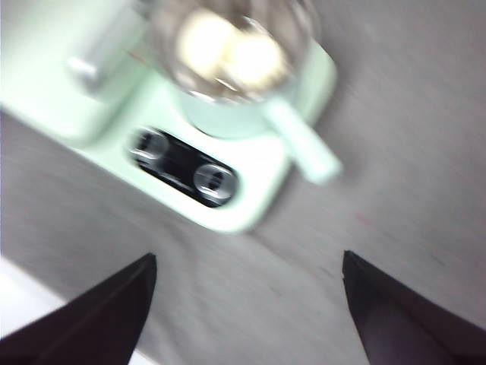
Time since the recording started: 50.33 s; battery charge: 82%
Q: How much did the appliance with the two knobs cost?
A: Can't tell from the photo.
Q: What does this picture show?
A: A pale green appliance with a handled pot and two knobs sits on a dark grey surface, with two black gripper fingers in the foreground.
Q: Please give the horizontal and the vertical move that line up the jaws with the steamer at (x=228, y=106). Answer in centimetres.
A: Roughly 1.9 cm to the left and 2.3 cm up.
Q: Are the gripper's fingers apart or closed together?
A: Apart.
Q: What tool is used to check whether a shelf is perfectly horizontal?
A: A spirit level.
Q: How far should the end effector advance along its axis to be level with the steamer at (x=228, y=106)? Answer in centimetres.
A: Roughly 20.7 cm ahead of the tips.
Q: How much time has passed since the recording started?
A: 50.33 seconds have passed since the recording started.
